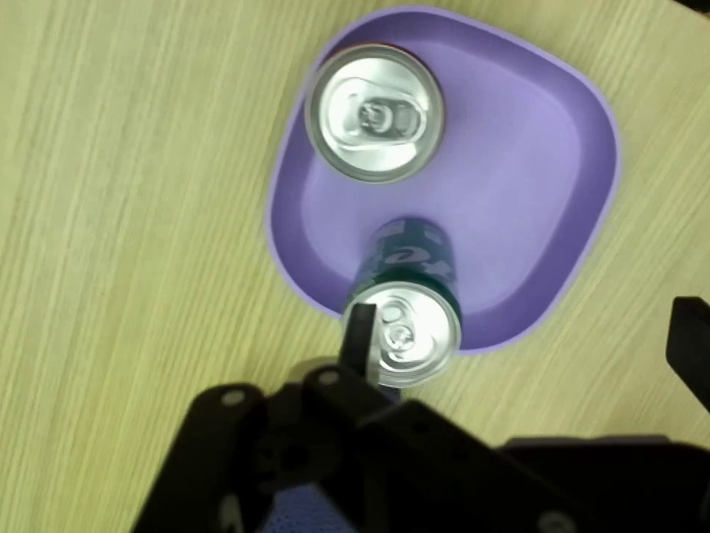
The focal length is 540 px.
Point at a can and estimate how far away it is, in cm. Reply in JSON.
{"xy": [373, 109], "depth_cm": 21.3}
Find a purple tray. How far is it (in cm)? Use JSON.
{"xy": [515, 183], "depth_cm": 33.2}
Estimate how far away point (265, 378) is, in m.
0.375
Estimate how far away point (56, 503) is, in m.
0.406
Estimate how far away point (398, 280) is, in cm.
23.9
